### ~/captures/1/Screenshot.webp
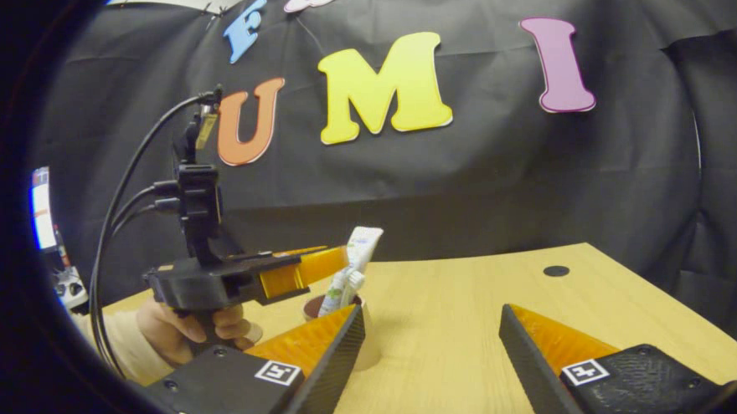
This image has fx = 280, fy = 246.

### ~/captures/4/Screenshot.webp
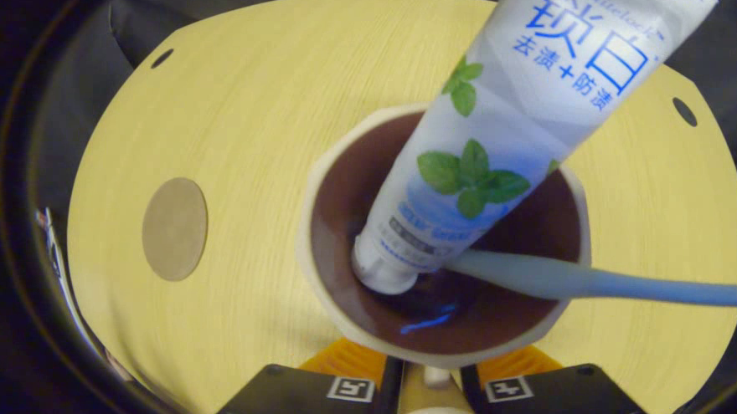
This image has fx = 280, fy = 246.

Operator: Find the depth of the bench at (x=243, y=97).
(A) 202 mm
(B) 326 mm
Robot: A
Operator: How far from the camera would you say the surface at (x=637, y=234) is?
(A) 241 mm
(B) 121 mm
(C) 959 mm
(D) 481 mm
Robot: B
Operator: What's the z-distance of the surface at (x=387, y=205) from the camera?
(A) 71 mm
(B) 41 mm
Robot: A
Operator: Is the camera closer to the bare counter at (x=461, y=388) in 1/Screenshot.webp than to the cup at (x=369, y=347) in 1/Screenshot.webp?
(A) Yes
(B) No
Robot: A
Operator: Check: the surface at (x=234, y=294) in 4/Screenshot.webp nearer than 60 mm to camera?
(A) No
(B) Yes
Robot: A
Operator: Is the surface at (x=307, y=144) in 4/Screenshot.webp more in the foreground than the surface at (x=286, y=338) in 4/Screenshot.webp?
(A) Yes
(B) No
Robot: B
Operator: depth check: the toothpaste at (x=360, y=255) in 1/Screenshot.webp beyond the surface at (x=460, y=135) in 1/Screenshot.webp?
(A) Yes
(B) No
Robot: B
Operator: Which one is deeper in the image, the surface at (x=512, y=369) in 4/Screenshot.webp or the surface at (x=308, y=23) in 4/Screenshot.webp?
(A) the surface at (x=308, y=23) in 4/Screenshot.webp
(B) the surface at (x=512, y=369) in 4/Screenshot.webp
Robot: A
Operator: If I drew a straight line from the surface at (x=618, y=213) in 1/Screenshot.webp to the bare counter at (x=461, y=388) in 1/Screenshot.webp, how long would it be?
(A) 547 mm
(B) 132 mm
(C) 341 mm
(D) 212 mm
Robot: A
